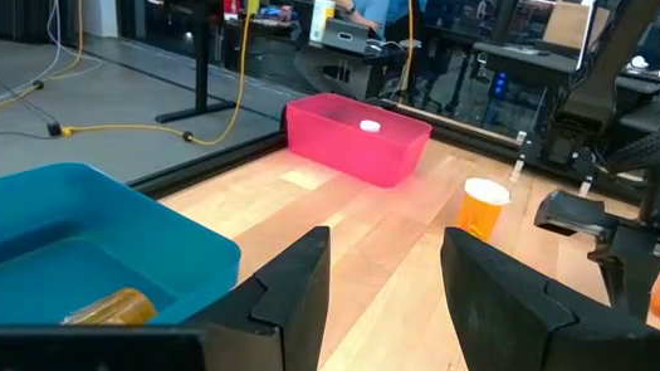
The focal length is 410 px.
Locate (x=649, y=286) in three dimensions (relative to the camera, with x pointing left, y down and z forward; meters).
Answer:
(-0.204, 0.064, 0.249)

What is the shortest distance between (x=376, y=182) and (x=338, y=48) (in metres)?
1.787

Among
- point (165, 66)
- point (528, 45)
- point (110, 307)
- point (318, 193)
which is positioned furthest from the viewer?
point (165, 66)

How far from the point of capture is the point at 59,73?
336.9 centimetres

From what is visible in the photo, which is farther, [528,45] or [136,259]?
[528,45]

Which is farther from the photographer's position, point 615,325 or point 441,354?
point 441,354

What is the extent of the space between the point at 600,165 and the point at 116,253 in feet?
2.443

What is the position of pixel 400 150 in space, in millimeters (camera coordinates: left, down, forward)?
(-88, -44, 504)

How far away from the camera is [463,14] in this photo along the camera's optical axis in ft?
9.784

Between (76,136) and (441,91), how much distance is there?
2.561 m

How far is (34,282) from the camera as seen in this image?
0.982ft

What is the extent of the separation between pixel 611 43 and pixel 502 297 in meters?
0.626

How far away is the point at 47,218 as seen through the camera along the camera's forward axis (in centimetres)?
32.6

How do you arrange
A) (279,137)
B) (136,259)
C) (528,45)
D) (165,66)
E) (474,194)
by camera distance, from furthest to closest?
(165,66) > (528,45) > (279,137) > (474,194) > (136,259)

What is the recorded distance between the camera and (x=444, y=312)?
33.9cm

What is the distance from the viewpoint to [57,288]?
0.297 metres

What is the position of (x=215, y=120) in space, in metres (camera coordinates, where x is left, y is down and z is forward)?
(0.844, -0.486, 3.057)

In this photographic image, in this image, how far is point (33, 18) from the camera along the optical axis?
11.805 feet

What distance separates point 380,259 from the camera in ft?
1.288

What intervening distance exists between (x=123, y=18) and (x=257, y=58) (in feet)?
5.438

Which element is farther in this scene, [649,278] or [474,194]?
[474,194]

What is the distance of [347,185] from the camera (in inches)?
20.78

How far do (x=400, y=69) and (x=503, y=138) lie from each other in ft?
6.832
